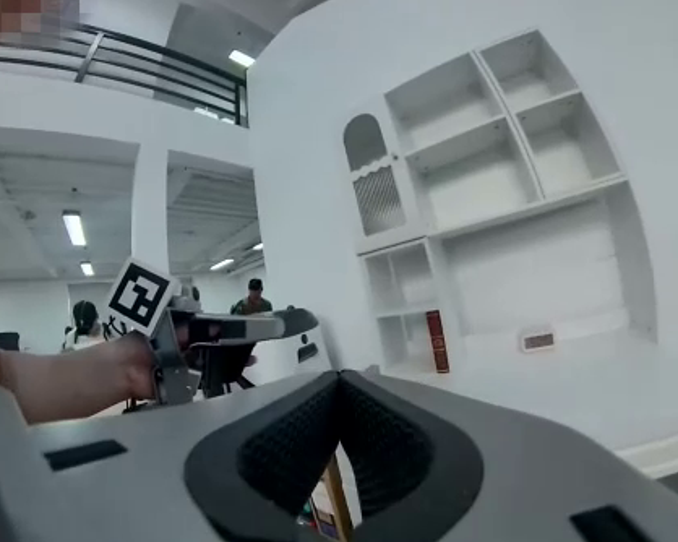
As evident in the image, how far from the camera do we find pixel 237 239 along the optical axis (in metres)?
4.559

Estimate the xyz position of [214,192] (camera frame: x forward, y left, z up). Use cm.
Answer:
(257.2, 144.2, 89.3)

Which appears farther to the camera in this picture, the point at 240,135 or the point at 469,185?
the point at 240,135

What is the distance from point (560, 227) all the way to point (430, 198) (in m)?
0.565

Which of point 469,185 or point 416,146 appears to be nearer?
point 469,185

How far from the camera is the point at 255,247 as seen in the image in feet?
15.767

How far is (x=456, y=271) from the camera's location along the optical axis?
1036mm

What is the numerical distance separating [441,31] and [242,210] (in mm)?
3105

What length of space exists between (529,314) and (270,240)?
1.732 m

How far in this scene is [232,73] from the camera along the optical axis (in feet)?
7.257

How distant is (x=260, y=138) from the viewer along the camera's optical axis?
1.957 meters

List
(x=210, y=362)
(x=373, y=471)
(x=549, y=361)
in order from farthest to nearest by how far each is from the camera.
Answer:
(x=549, y=361) > (x=210, y=362) > (x=373, y=471)

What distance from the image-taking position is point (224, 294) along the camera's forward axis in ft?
19.376

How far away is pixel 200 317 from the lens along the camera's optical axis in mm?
236

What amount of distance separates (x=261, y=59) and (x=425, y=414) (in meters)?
3.075

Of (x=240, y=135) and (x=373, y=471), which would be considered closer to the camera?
(x=373, y=471)

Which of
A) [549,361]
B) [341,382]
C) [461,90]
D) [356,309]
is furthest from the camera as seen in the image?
[356,309]

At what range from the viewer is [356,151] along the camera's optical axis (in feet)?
3.197

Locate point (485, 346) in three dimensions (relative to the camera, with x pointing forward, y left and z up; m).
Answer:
(0.931, -0.616, -0.328)

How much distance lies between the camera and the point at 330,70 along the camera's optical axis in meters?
1.400

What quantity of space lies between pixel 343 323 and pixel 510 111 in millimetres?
1299

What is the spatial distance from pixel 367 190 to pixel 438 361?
2.316ft

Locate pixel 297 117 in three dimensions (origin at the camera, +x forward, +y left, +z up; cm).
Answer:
(162.0, 31.5, 114.4)
